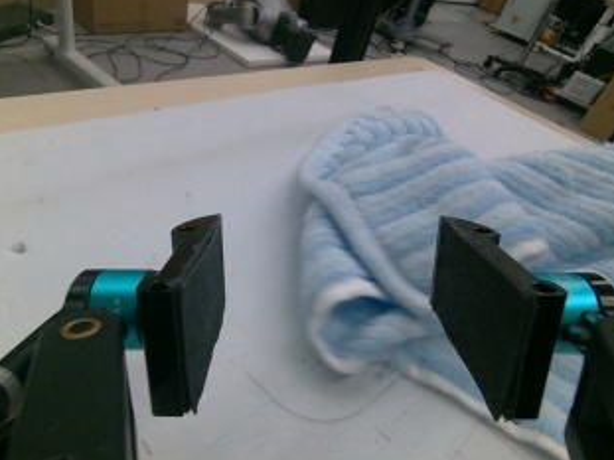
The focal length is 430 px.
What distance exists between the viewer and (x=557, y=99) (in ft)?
10.020

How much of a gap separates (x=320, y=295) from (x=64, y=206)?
13.1 cm

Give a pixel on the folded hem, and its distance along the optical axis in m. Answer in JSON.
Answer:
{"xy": [354, 326], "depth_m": 0.171}

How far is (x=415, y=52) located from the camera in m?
3.079

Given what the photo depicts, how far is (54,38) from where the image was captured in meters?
1.694

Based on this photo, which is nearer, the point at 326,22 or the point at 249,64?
the point at 249,64

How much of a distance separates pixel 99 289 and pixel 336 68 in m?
0.481

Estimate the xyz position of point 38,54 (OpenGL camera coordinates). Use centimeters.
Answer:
(-108.6, 71.0, -167.0)

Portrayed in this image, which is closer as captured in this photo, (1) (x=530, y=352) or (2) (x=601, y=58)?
(1) (x=530, y=352)

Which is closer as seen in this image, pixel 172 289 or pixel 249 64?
pixel 172 289

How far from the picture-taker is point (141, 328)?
0.071 m

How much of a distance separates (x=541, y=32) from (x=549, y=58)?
0.985 feet

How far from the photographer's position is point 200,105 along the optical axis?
31.4 centimetres

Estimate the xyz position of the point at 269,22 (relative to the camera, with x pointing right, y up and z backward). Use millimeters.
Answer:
(-200, 1094, -2246)

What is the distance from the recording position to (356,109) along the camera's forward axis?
1.259 feet

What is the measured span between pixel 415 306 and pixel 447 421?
4.5 centimetres

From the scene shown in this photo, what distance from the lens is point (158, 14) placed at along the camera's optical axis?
215.5 cm

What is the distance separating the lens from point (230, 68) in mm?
2065
